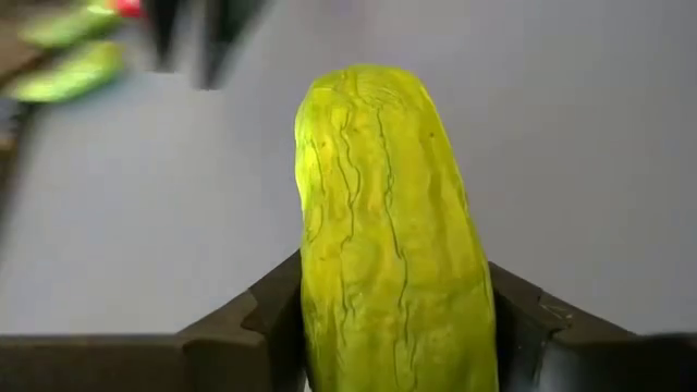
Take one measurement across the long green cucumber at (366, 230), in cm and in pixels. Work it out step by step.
Actual size: about 3.7 cm
Edge pixels: (302, 234), (473, 226)
Apparent size = sqrt((473 - 302)^2 + (234 - 226)^2) = 171 px
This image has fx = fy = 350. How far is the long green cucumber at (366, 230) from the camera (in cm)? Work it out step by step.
Distance = focal length * actual size / apparent size = 350 * 3.7 / 171 = 7.6 cm
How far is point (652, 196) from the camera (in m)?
0.200
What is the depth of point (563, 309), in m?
0.066
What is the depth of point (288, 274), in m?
0.083
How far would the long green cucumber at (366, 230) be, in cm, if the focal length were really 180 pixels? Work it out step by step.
Distance = focal length * actual size / apparent size = 180 * 3.7 / 171 = 3.9 cm
